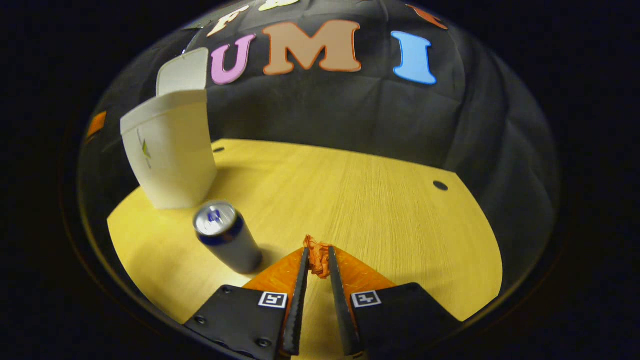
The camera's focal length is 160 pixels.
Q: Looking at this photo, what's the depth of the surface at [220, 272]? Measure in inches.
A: 7.1
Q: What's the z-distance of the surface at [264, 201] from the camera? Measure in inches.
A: 12.5
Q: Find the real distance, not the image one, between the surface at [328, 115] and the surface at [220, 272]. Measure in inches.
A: 23.6
